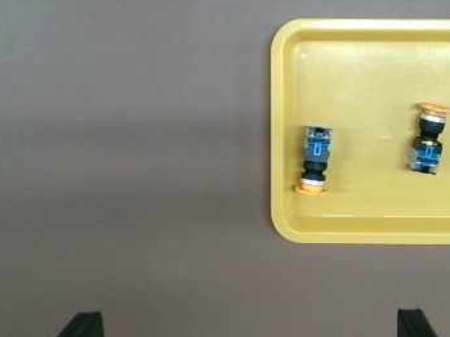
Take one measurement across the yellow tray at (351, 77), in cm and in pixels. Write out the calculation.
Real size ≈ 26.3 cm
Edges: (418, 19), (418, 242)
Size in the image = 242 - 19 = 223 px
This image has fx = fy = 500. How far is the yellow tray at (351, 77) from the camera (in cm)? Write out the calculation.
Distance from the camera = focal length · real size / size in the image = 500 · 26.3 / 223 = 59.0 cm
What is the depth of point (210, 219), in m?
0.628
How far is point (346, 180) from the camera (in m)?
0.617
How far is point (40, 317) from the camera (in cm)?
65.5
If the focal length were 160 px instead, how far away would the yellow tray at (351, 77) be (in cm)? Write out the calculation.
Distance from the camera = focal length · real size / size in the image = 160 · 26.3 / 223 = 18.9 cm
